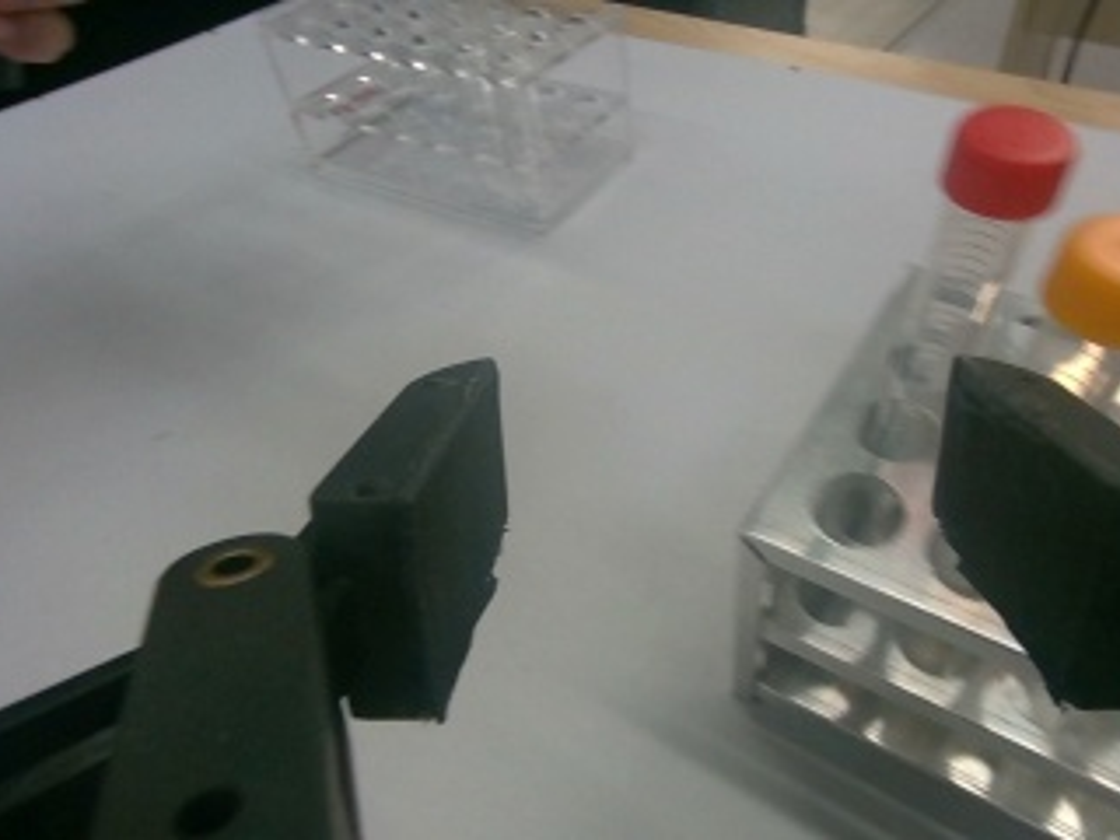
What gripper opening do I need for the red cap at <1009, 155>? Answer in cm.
1.8 cm
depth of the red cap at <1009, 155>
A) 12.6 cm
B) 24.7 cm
A
